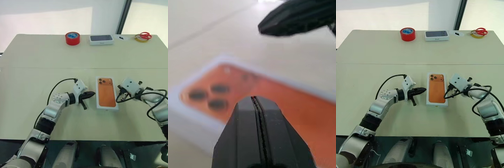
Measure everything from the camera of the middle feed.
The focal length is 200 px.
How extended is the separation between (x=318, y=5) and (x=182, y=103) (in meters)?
0.143

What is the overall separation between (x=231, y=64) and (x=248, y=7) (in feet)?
1.371

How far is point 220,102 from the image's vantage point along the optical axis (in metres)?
0.157

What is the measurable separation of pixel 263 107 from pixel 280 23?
12.2cm

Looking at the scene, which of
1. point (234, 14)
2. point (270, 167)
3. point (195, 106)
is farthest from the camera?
point (234, 14)

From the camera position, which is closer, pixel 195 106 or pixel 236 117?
pixel 236 117

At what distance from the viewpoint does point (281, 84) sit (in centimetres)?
18.6

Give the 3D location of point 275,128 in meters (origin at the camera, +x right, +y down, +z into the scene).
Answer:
(0.008, 0.015, 0.069)

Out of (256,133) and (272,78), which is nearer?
(256,133)

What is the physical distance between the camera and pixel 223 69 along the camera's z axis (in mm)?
196

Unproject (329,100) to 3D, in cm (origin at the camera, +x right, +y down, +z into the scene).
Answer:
(6.5, 1.4, 17.7)

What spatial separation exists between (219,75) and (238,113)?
0.378 ft

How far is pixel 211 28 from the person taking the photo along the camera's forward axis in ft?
1.317

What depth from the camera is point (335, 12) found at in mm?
181

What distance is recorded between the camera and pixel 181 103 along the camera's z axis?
149mm

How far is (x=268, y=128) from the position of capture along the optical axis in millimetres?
69

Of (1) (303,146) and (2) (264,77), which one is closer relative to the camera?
(1) (303,146)

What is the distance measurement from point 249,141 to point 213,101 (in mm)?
97

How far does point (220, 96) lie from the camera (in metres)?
0.163

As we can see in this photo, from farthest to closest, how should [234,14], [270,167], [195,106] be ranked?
[234,14] → [195,106] → [270,167]

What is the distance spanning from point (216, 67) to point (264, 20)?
0.064m

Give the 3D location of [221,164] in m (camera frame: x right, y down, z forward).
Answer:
(-0.009, 0.024, 0.060)

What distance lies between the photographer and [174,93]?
157 mm
